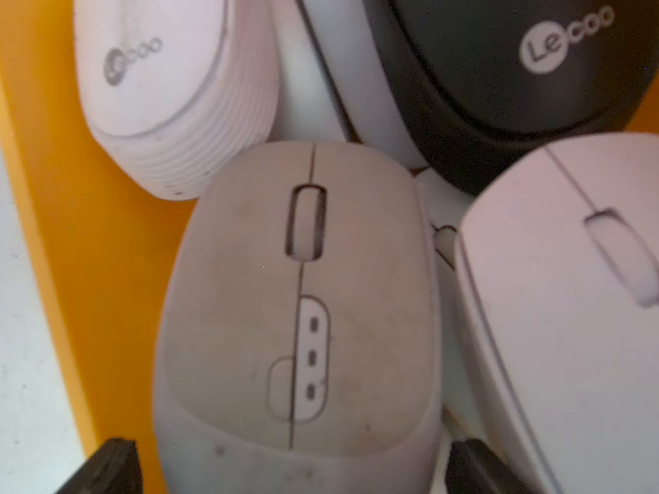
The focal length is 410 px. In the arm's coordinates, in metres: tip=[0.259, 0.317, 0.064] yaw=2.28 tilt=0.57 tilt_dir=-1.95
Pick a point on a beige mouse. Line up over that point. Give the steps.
Beige mouse: at (299, 340)
Spot straight below the gripper: (308, 464)
Gap right in the picture ≈ 0.001 m
Gap up in the picture ≈ 0.029 m
Picture right, in the arm's axes = (cos(yaw), sin(yaw)) = (cos(2.28), sin(2.28)) = (-0.651, 0.759)
Picture up, in the arm's axes = (-sin(yaw), cos(yaw)) = (-0.759, -0.651)
Move = gap right * picture right + gap up * picture up = 0.001 * (-0.651, 0.759) + 0.029 * (-0.759, -0.651) = (-0.023, -0.018) m
Goal = tip + move = (0.259, 0.317) + (-0.023, -0.018) = (0.236, 0.299) m
Length of the move = sqrt((-0.023)^2 + (-0.018)^2) = 0.029 m
Lined up already (within 0.02 m)? 0.029 >= 0.02, so no
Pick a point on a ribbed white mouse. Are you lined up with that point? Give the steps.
Ribbed white mouse: at (166, 27)
Spot straight below the gripper: (308, 464)
Gap right in the picture ≈ -0.042 m
Gap up in the picture ≈ 0.103 m
Picture right, in the arm's axes = (cos(yaw), sin(yaw)) = (cos(2.28), sin(2.28)) = (-0.651, 0.759)
Picture up, in the arm's axes = (-sin(yaw), cos(yaw)) = (-0.759, -0.651)
Move = gap right * picture right + gap up * picture up = -0.042 * (-0.651, 0.759) + 0.103 * (-0.759, -0.651) = (-0.051, -0.099) m
Goal = tip + move = (0.259, 0.317) + (-0.051, -0.099) = (0.208, 0.218) m
Length of the move = sqrt((-0.051)^2 + (-0.099)^2) = 0.111 m
Lined up (within 0.02 m)? 0.111 >= 0.02, so no
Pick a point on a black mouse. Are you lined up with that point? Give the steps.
Black mouse: at (516, 2)
Spot straight below the gripper: (308, 464)
Gap right in the picture ≈ 0.046 m
Gap up in the picture ≈ 0.099 m
Picture right, in the arm's axes = (cos(yaw), sin(yaw)) = (cos(2.28), sin(2.28)) = (-0.651, 0.759)
Picture up, in the arm's axes = (-sin(yaw), cos(yaw)) = (-0.759, -0.651)
Move = gap right * picture right + gap up * picture up = 0.046 * (-0.651, 0.759) + 0.099 * (-0.759, -0.651) = (-0.105, -0.030) m
Goal = tip + move = (0.259, 0.317) + (-0.105, -0.030) = (0.154, 0.287) m
Length of the move = sqrt((-0.105)^2 + (-0.030)^2) = 0.109 m
Lined up (within 0.02 m)? 0.109 >= 0.02, so no
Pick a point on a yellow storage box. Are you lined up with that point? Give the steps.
Yellow storage box: at (31, 180)
Spot straight below the gripper: (308, 464)
Gap right in the picture ≈ -0.078 m
Gap up in the picture ≈ 0.064 m
Picture right, in the arm's axes = (cos(yaw), sin(yaw)) = (cos(2.28), sin(2.28)) = (-0.651, 0.759)
Picture up, in the arm's axes = (-sin(yaw), cos(yaw)) = (-0.759, -0.651)
Move = gap right * picture right + gap up * picture up = -0.078 * (-0.651, 0.759) + 0.064 * (-0.759, -0.651) = (0.002, -0.101) m
Goal = tip + move = (0.259, 0.317) + (0.002, -0.101) = (0.261, 0.216) m
Length of the move = sqrt(0.002^2 + (-0.101)^2) = 0.101 m
Lined up (within 0.02 m)? 0.101 >= 0.02, so no
